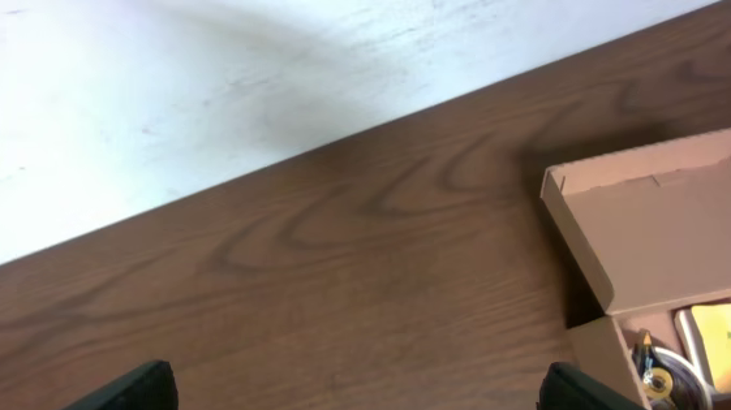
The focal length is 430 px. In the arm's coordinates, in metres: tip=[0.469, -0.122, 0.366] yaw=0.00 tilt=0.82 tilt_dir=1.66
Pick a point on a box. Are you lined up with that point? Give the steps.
Box: at (658, 206)
Where the gripper would land if lowered straight down: (387, 393)
Offset right in the image: about 0.266 m
Offset up in the image: about 0.168 m
Image right, in the arm's axes = (cos(yaw), sin(yaw)) = (cos(0.00), sin(0.00)) = (1.000, 0.000)
Image up, in the arm's axes = (-sin(yaw), cos(yaw)) = (0.000, 1.000)
Move = offset right * image right + offset up * image up = 0.266 * (1.000, 0.000) + 0.168 * (0.000, 1.000) = (0.266, 0.168) m
Goal = tip + move = (0.469, -0.122) + (0.266, 0.168) = (0.735, 0.046) m
Distance to move = sqrt(0.266^2 + 0.168^2) = 0.315 m
Lined up (within 0.02 m)? 0.315 >= 0.02, so no
